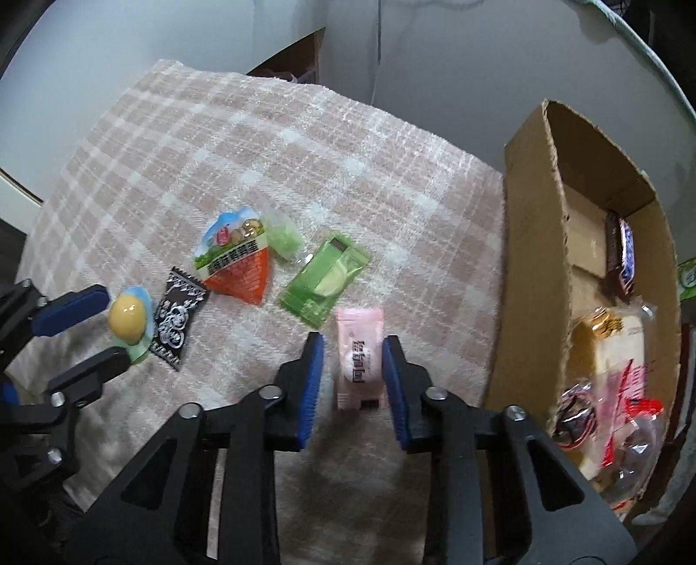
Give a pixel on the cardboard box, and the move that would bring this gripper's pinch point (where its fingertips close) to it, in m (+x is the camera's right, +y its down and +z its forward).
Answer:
(533, 243), offset (0.083, -0.051, -0.027)

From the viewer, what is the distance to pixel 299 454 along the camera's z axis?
0.11 metres

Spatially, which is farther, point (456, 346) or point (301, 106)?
point (301, 106)

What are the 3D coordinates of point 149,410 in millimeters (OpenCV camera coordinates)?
(-111, 75, 104)

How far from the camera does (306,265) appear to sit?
0.13 metres

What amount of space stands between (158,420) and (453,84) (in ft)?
2.08

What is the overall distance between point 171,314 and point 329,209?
0.325 ft

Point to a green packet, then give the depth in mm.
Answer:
(326, 278), 124 mm

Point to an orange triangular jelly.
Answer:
(237, 265)

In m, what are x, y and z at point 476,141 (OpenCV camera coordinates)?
(0.285, -0.298, 0.499)

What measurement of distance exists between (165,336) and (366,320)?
0.335ft

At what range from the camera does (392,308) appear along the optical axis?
0.13 metres

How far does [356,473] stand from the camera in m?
0.10

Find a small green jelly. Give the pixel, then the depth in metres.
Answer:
(283,237), 0.117 metres

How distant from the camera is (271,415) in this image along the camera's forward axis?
2.67 inches

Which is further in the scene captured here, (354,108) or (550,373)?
(354,108)

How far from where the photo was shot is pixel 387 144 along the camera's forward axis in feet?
0.50

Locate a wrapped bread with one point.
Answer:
[609, 347]

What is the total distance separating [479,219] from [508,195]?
29 mm

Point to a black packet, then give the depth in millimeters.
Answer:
(175,317), 111 millimeters

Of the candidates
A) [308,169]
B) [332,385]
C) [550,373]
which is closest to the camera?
[550,373]

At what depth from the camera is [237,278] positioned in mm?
114

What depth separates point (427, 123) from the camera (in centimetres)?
53.5
